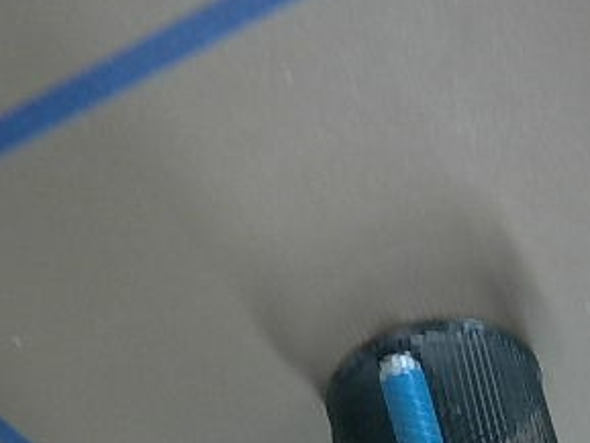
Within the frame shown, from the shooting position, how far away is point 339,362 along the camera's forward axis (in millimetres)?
343

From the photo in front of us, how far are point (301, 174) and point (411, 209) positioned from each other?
3.8 centimetres

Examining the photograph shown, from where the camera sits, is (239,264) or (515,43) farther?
(239,264)

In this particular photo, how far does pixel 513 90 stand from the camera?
10.77 inches

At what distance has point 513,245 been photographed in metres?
0.31

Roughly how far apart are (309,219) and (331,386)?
0.08m

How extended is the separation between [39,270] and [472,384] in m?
0.15

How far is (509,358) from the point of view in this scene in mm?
326

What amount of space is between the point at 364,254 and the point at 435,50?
3.01 inches

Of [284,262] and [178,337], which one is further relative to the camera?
[178,337]

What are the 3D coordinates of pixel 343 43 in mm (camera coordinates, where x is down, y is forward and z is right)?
(-49, 263, 14)

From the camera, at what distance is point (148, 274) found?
31.3 centimetres

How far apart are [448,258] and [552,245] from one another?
35 mm

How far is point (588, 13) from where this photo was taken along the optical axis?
0.847 feet

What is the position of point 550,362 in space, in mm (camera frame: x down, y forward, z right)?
(53, 347, 96)

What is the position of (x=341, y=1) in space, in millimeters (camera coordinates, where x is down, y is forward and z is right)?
(-58, 255, 13)

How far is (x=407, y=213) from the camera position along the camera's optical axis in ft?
0.99

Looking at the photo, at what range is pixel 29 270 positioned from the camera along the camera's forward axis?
1.019 feet

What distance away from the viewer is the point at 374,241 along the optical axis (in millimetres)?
307

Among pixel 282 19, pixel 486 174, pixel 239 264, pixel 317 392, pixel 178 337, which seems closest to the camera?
pixel 282 19

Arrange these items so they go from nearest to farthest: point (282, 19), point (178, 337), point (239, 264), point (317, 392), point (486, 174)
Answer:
1. point (282, 19)
2. point (486, 174)
3. point (239, 264)
4. point (178, 337)
5. point (317, 392)

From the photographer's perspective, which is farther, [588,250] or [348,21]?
[588,250]

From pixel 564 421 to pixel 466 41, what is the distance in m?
0.18
